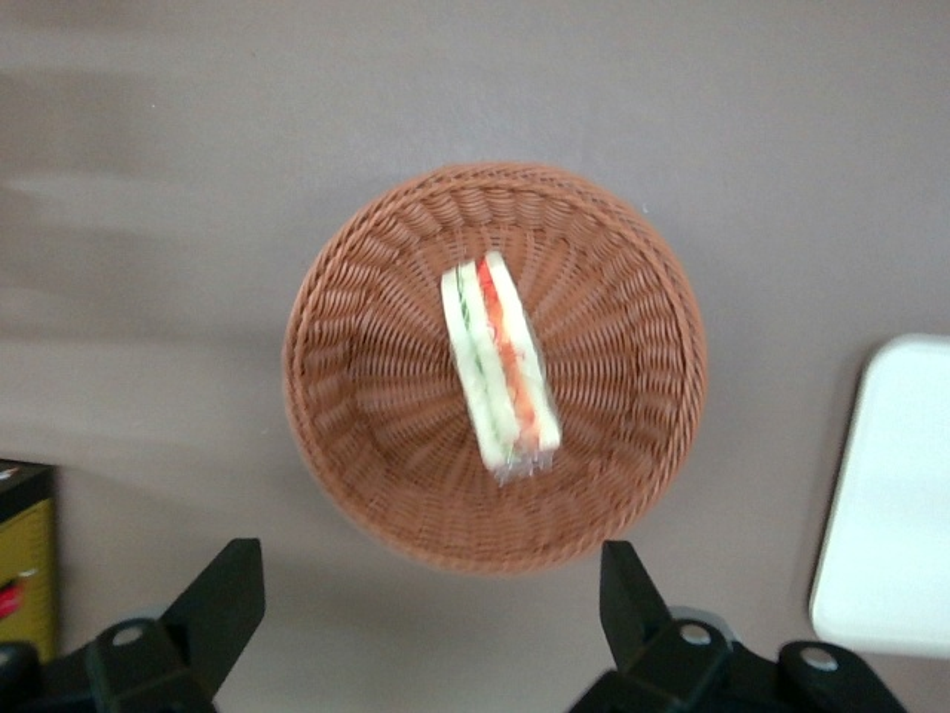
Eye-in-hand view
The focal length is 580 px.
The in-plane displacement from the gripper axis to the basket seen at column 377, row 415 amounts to 6.5 cm left and 3.4 cm down.
